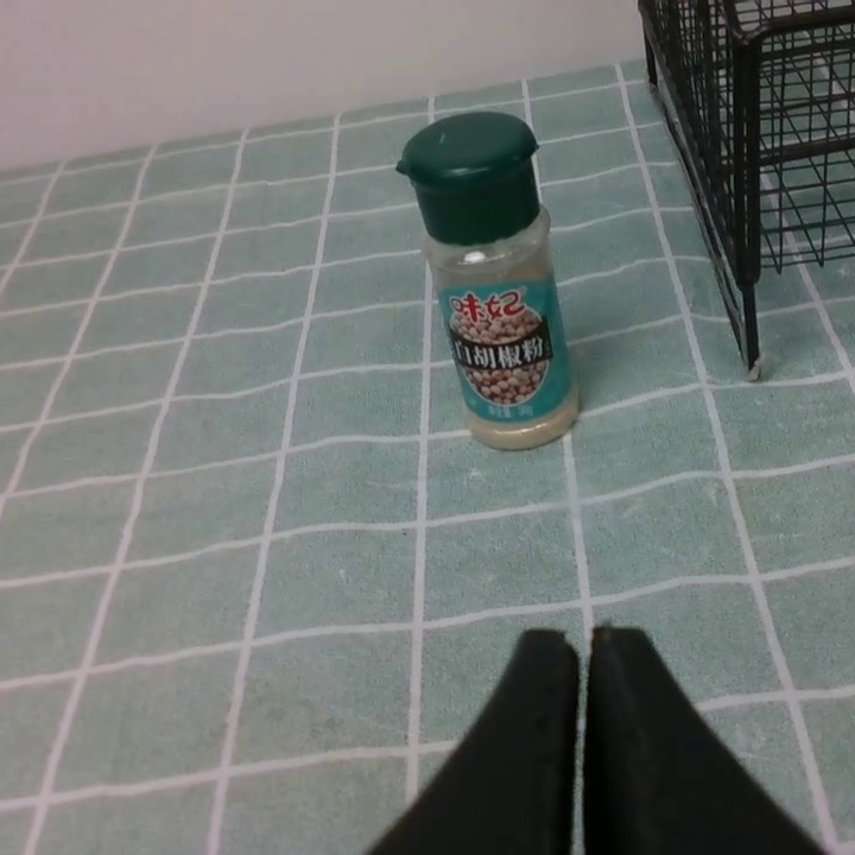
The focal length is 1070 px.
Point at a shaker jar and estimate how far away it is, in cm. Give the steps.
Pixel: (498, 286)
Edge pixels: (456, 114), (544, 445)
Span in pixels = √((544 − 456)² + (445 − 114)²) = 342 px
Physical span ≈ 10.5 cm
Distance = focal length × physical span / span in pixels = 1070 × 10.5 / 342 = 32.9 cm
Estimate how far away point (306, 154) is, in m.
0.523
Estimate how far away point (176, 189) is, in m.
0.514
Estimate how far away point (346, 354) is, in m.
0.397
